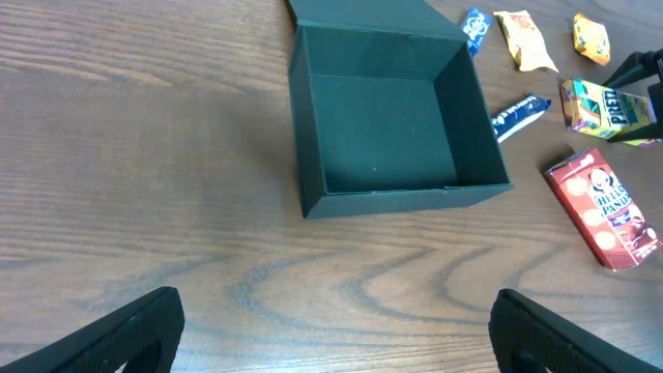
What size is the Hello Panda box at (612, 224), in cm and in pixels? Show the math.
Actual span: about 14.5 cm
Edges: (569, 159), (638, 263)
Span in pixels = sqrt((638 - 569)^2 + (263 - 159)^2) = 125 px
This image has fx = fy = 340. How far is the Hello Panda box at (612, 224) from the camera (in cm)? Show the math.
Depth = focal length * actual span / span in pixels = 340 * 14.5 / 125 = 39.4 cm
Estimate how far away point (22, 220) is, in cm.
28.6
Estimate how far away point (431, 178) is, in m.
0.407
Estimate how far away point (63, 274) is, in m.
0.281
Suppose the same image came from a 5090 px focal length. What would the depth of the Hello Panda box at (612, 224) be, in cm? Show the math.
Depth = focal length * actual span / span in pixels = 5090 * 14.5 / 125 = 590.4 cm
